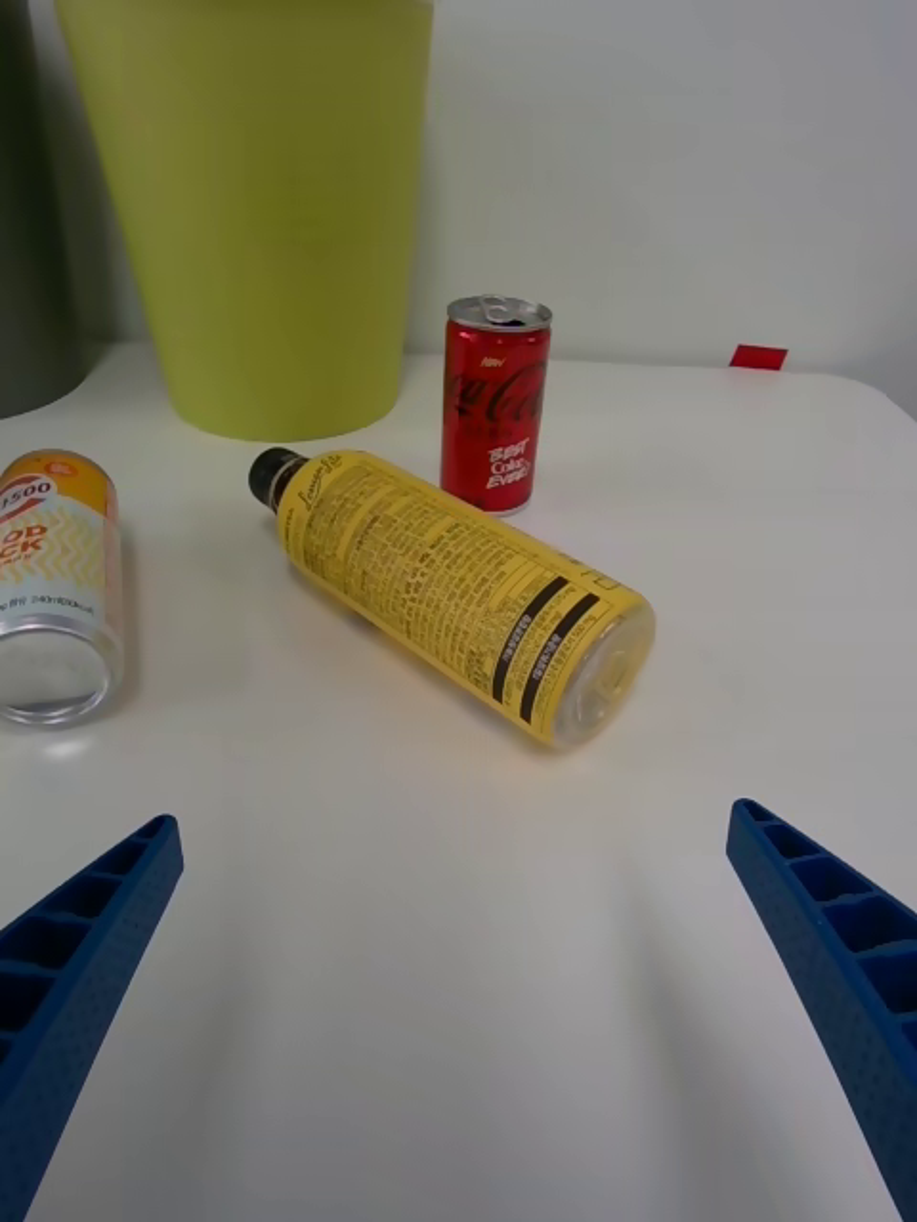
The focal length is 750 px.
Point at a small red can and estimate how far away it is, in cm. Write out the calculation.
Position in the image: (495, 363)
Opposite edges: (446, 401), (541, 408)
Apparent span = sqrt((541 - 446)^2 + (408 - 401)^2) = 95 px
Physical span ≈ 4.9 cm
Distance = focal length * physical span / apparent span = 750 * 4.9 / 95 = 38.7 cm
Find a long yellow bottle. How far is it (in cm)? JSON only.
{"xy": [545, 642], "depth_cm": 24.8}
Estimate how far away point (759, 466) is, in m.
0.482
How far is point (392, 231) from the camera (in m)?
0.436
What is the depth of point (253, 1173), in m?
0.175
